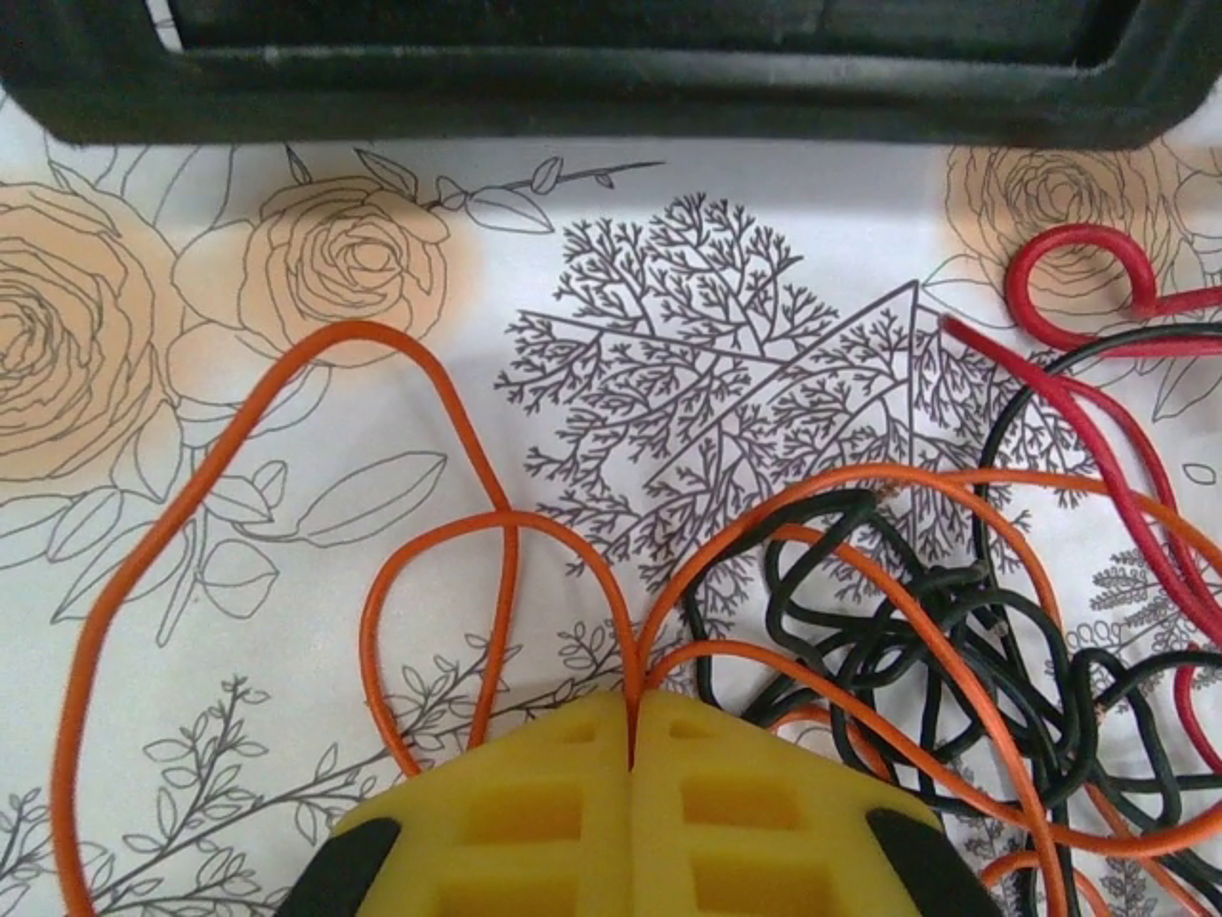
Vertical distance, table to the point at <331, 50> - 0.033 metres
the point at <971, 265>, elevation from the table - 0.000 metres
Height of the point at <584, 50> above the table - 0.033 metres
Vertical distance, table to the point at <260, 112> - 0.030 metres
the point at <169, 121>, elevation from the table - 0.029 metres
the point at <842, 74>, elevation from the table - 0.033 metres
